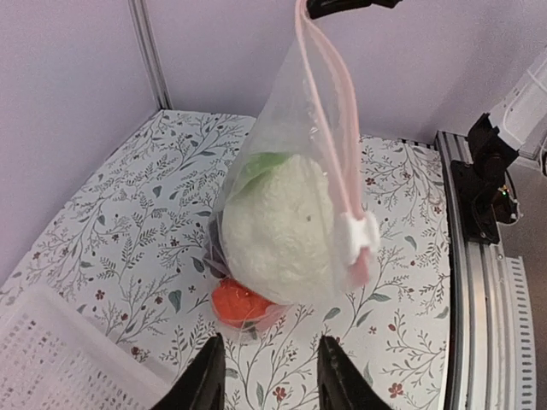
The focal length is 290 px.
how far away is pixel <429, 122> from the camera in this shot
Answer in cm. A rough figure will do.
59 cm
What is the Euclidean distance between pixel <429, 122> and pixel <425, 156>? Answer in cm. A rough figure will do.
12 cm
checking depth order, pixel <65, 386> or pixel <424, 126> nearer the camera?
Pixel <65, 386>
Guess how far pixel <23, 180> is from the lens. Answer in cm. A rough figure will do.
41 cm
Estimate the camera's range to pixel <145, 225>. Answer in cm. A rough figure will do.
45 cm
